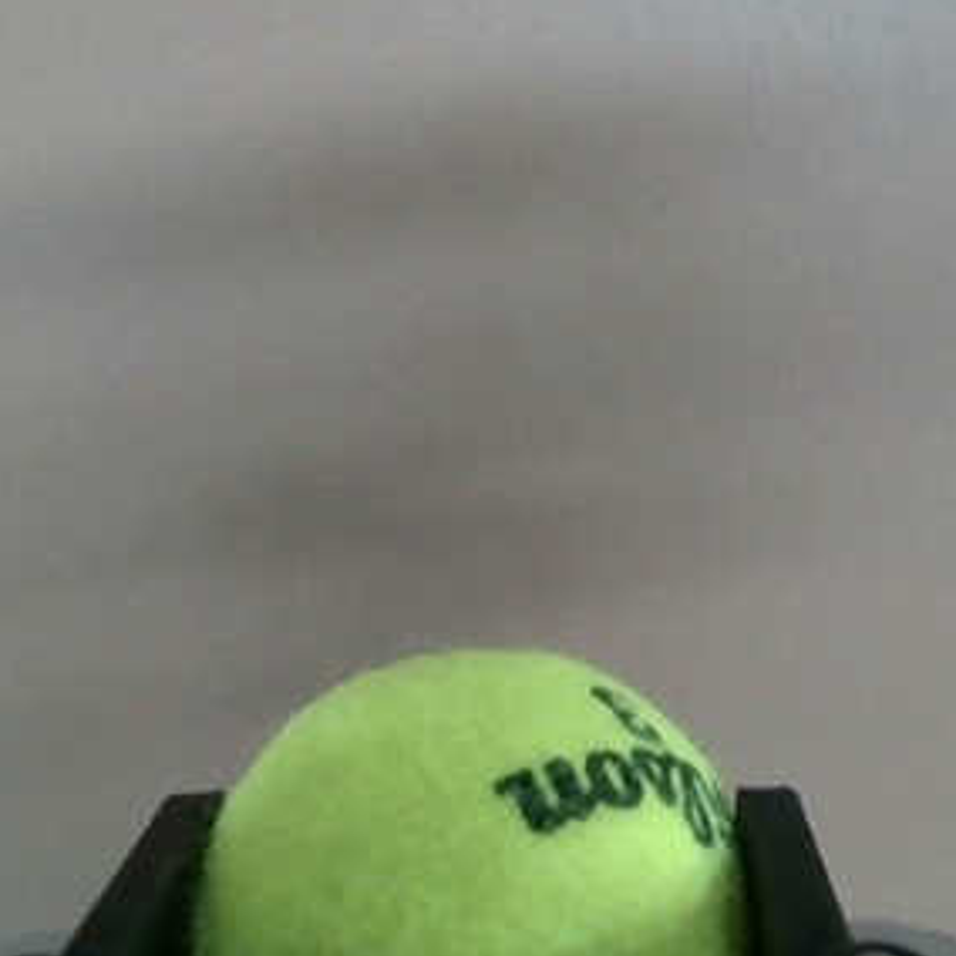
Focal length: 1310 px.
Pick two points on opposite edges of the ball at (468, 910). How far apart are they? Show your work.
Actual size ≈ 5.8 cm
Edge pixels: (193, 910), (742, 910)
Apparent size = 742 − 193 = 549 px
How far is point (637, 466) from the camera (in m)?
0.33
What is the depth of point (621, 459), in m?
0.33
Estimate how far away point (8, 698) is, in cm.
36.1
